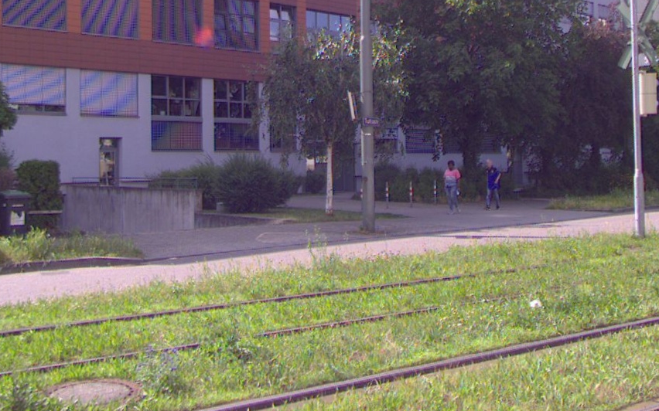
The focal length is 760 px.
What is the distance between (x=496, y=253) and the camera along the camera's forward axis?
453 inches

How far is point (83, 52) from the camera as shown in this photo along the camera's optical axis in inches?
1320

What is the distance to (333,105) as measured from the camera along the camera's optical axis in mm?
21626

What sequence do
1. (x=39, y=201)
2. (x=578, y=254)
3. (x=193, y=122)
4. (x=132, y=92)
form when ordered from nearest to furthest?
(x=578, y=254), (x=39, y=201), (x=132, y=92), (x=193, y=122)

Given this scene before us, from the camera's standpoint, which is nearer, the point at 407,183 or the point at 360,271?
the point at 360,271

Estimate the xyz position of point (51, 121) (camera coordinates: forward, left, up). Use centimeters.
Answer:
(3276, 1225, 354)

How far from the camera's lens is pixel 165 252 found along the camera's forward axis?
14.4 meters

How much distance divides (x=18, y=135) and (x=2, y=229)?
19668mm

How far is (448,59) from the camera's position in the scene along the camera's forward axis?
96.3 ft

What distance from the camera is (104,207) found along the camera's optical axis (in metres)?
30.5

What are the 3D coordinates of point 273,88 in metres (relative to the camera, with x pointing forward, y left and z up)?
(21.06, 1.57, 3.15)

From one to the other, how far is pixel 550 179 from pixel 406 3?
11399 mm

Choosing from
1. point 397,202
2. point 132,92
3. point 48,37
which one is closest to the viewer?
point 397,202

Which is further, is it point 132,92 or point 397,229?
point 132,92

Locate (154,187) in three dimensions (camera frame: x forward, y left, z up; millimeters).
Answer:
(26950, 6267, 624)

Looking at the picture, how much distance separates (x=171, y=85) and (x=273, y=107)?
2518 cm

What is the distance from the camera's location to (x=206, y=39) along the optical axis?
1494 inches

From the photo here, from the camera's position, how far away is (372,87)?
22.3 metres

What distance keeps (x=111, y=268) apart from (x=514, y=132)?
26.5 meters

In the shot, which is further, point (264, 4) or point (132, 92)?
point (264, 4)

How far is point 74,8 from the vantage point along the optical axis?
3318 centimetres

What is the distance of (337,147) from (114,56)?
16.2 metres

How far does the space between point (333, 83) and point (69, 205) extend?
16.8 metres
